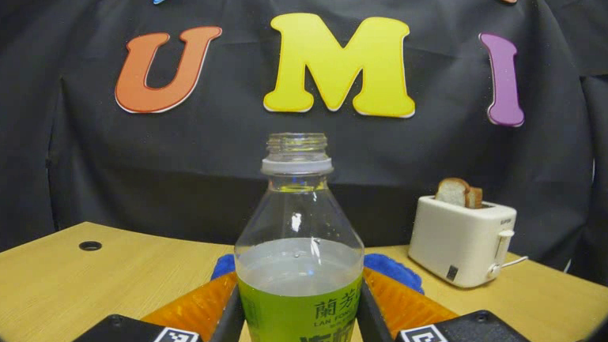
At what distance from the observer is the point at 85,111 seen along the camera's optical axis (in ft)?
1.50

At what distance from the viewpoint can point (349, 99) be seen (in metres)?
0.49

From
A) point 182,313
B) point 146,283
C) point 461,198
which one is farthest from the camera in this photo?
point 461,198

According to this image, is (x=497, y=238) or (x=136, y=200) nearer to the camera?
(x=497, y=238)

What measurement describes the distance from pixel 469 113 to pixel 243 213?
0.57m

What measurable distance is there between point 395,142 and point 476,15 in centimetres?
61.7

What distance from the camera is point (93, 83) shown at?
46.0 centimetres

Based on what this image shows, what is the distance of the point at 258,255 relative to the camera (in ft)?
0.32

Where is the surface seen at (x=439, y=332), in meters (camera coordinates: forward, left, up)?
(0.061, -0.047, -0.063)

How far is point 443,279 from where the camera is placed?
1.169 feet

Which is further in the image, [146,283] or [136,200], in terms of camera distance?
[136,200]

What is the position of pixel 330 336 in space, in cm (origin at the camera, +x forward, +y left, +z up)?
(9.6, -1.3, -9.0)

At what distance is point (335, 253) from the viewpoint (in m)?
0.10

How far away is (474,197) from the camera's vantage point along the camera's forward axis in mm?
382

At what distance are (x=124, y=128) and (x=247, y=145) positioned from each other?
311 mm

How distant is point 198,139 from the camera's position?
47.9 cm

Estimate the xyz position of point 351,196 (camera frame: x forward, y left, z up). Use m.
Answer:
(0.496, -0.095, -0.057)

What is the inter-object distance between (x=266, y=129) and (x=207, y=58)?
0.820 ft

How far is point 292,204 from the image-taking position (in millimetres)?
102

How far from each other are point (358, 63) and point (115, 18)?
2.493ft

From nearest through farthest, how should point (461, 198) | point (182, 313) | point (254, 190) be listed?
point (182, 313), point (461, 198), point (254, 190)

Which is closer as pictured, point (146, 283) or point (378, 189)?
point (146, 283)

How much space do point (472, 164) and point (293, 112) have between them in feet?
1.44
